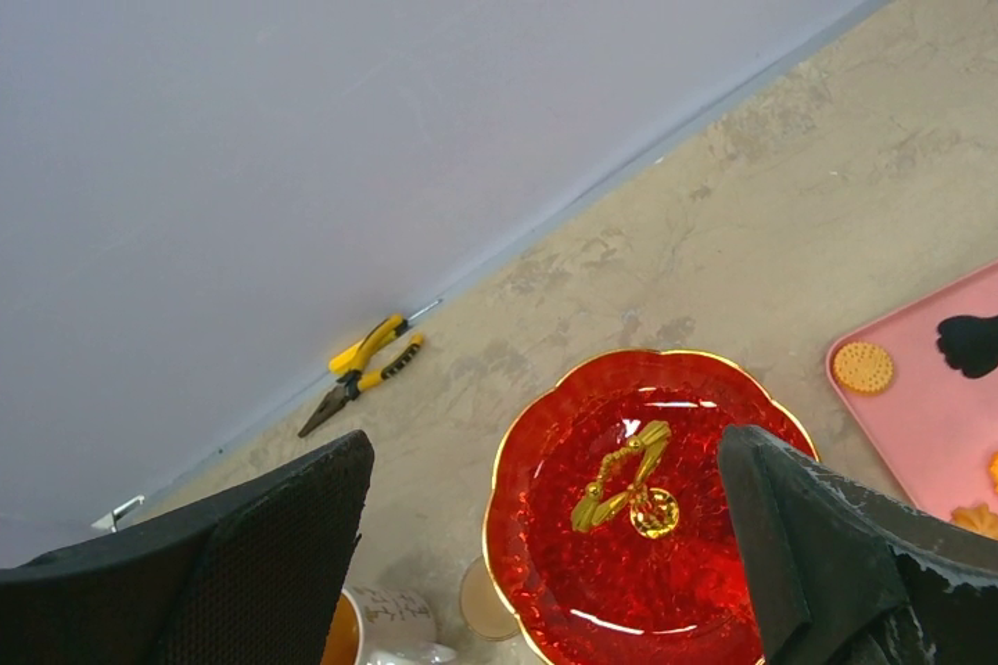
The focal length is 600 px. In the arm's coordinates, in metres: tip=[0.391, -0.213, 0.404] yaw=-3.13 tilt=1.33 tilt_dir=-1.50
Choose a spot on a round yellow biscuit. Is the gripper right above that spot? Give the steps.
Round yellow biscuit: at (861, 367)
Where the gripper would land: (645, 539)
Gap right in the image ≈ 0.164 m
Gap up in the image ≈ 0.168 m
Image right, in the arm's axes = (cos(yaw), sin(yaw)) = (cos(-3.13), sin(-3.13)) = (-1.000, -0.012)
Image up, in the arm's axes = (-sin(yaw), cos(yaw)) = (0.012, -1.000)
Move = gap right · image right + gap up · image up = 0.164 · (-1.000, -0.012) + 0.168 · (0.012, -1.000) = (-0.162, -0.170) m
Target = tip + move = (0.391, -0.213) + (-0.162, -0.170) = (0.229, -0.383) m
Length of the move = √((-0.162)² + (-0.170)²) = 0.235 m
Lined up (within 0.02 m)? 0.235 ≥ 0.02, so no
